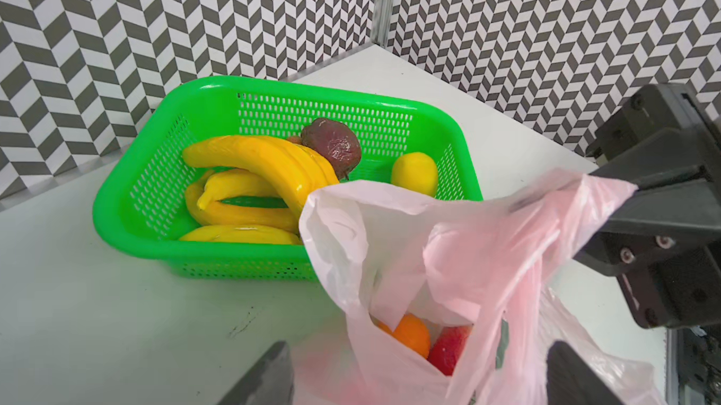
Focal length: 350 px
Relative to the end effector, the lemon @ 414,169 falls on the right.
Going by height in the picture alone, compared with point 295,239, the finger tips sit lower.
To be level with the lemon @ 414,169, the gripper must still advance 36.3 centimeters.
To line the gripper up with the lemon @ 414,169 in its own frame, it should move 1.0 centimeters to the right and 14.6 centimeters down.
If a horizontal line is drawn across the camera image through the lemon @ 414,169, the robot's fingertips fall below it.
